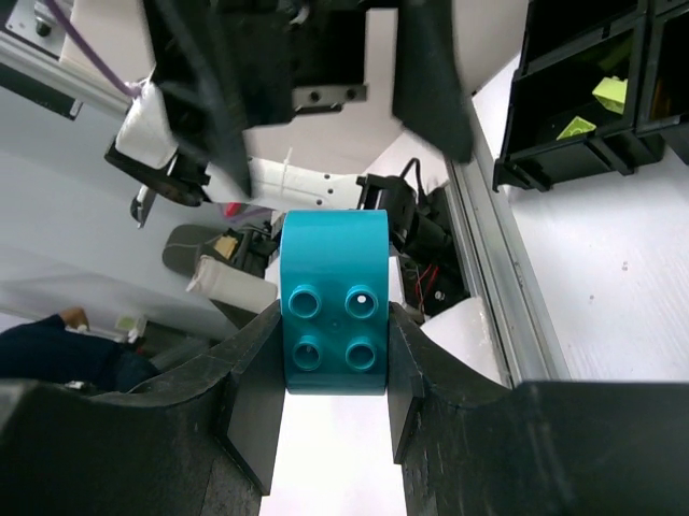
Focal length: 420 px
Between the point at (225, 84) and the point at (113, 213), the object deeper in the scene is the point at (113, 213).
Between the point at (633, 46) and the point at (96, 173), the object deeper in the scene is the point at (96, 173).
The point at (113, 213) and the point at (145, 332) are 0.79 metres apart.
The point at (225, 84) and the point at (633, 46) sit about 0.39 metres from each other.
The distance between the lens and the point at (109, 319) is 2.82 metres.
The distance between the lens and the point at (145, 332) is 2.74 metres.
